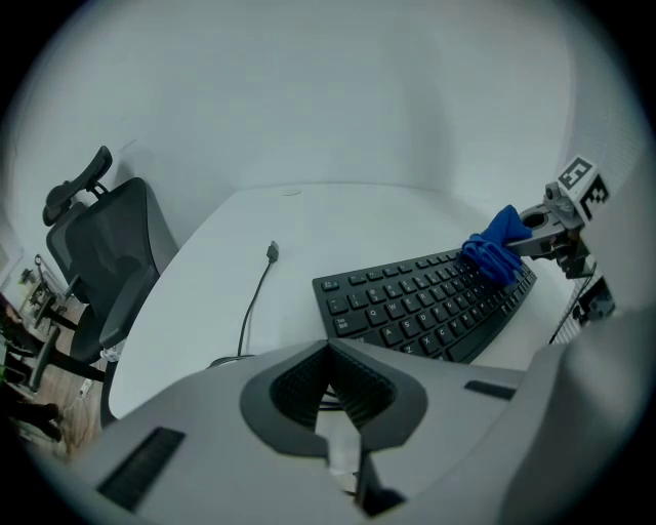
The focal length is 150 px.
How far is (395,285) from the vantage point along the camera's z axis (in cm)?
14.7

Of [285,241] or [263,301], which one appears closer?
[263,301]

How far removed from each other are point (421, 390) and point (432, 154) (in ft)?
2.225

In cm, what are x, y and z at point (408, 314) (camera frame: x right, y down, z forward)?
(7.2, 4.7, 12.7)

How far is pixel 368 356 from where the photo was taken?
7.8 centimetres

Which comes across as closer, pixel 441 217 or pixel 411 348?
pixel 411 348

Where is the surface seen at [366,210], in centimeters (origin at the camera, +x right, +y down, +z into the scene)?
(8.3, -11.4, 32.8)

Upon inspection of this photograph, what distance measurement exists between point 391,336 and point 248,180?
22.30 inches

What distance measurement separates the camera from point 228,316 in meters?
0.143

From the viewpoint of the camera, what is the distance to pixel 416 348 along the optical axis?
0.105 metres

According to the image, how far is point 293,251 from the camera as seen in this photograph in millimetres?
221

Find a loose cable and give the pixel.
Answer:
[256,298]

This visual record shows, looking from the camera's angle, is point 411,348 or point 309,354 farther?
point 411,348

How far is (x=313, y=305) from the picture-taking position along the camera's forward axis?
15.8cm

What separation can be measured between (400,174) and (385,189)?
4.16 inches

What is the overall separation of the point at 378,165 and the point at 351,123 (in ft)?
0.533

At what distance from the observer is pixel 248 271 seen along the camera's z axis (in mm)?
191

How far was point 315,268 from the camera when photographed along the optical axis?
0.197 meters
